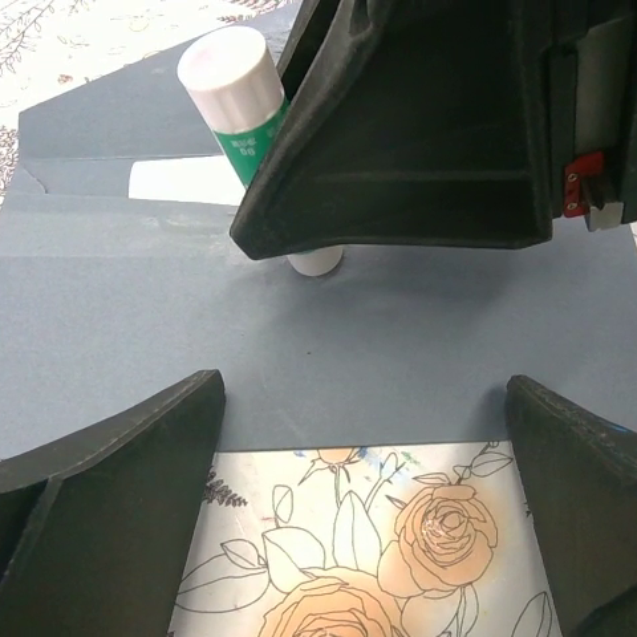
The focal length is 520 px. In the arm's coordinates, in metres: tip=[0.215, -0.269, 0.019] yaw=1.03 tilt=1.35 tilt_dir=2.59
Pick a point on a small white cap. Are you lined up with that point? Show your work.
Small white cap: pixel (226, 69)
Going straight down, the gripper lands at: (362, 392)
Offset right in the picture ≈ -0.029 m
Offset up in the picture ≈ 0.043 m
Picture right, in the arm's axes = (cos(yaw), sin(yaw)) = (cos(1.03), sin(1.03)) = (0.515, 0.857)
Picture up, in the arm's axes = (-sin(yaw), cos(yaw)) = (-0.857, 0.515)
Move = offset right × picture right + offset up × picture up = -0.029 × (0.515, 0.857) + 0.043 × (-0.857, 0.515) = (-0.052, -0.003) m
Target = tip + move = (0.215, -0.269) + (-0.052, -0.003) = (0.163, -0.272) m
Length of the move = √((-0.052)² + (-0.003)²) = 0.052 m
Lined up (within 0.02 m)? 0.052 ≥ 0.02, so no
